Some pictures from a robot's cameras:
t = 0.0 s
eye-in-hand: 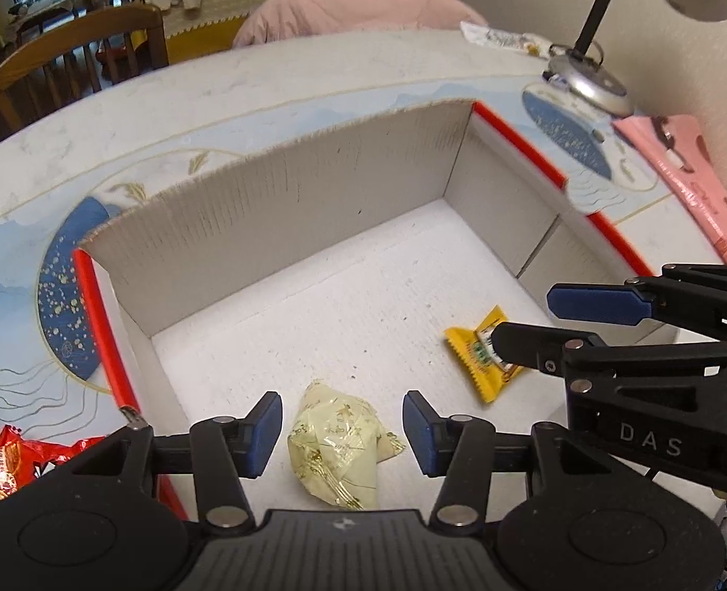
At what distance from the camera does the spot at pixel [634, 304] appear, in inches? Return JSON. {"result_in": 5.5}
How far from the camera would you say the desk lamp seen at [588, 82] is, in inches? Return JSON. {"result_in": 20.5}
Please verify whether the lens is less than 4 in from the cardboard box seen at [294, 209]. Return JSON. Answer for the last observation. {"result": false}
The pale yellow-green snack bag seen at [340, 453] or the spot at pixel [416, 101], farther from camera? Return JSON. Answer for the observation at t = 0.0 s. {"result": "spot at pixel [416, 101]"}
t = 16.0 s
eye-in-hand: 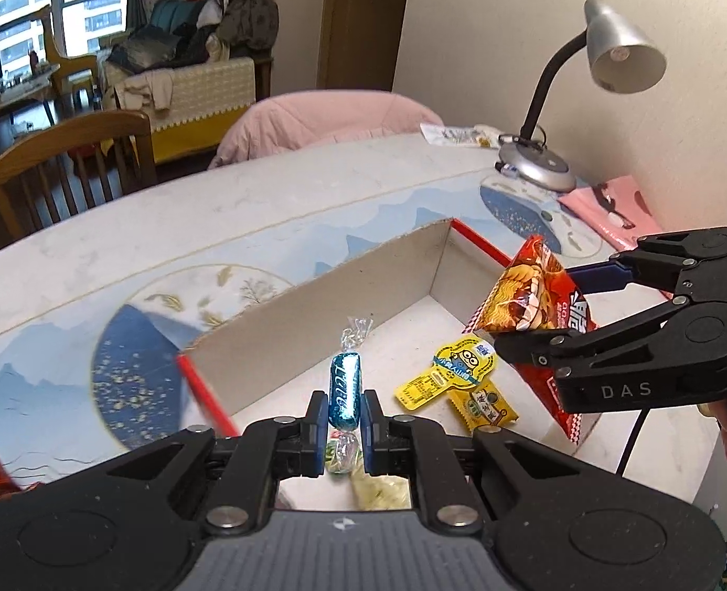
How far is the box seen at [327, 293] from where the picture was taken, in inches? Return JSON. {"result_in": 12.1}
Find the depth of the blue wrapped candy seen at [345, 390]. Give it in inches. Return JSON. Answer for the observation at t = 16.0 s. {"result_in": 5.7}
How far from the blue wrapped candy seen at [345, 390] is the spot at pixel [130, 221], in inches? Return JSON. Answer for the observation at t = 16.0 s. {"result_in": 18.8}
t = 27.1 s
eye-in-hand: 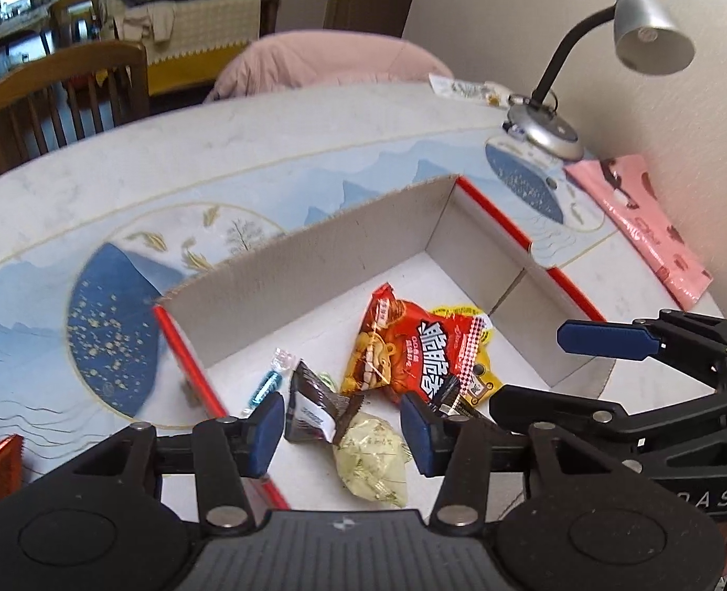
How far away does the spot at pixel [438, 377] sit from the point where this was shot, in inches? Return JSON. {"result_in": 12.1}
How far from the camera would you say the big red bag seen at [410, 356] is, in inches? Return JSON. {"result_in": 12.1}
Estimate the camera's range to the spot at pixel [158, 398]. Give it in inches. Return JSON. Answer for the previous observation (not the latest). {"result_in": 12.3}
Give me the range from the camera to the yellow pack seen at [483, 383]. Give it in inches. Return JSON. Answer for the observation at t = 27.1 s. {"result_in": 12.6}
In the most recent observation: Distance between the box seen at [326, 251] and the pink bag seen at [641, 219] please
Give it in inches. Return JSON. {"result_in": 25.3}
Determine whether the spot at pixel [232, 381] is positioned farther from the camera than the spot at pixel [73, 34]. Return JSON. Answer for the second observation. {"result": false}
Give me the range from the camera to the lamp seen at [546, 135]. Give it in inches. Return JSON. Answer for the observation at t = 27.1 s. {"result_in": 25.8}
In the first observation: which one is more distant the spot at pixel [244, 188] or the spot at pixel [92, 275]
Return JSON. {"result": "spot at pixel [244, 188]"}
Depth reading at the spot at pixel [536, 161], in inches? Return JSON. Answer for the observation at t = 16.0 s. {"result_in": 28.2}
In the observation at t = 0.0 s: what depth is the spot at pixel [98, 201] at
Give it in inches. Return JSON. {"result_in": 12.1}
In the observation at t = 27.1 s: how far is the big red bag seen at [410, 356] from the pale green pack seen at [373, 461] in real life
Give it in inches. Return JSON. {"result_in": 3.8}
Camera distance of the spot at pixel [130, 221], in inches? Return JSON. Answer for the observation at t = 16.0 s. {"result_in": 18.6}
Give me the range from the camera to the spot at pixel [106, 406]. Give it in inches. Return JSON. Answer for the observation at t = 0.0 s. {"result_in": 8.7}
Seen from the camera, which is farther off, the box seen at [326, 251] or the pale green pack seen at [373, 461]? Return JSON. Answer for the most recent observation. {"result": "box"}
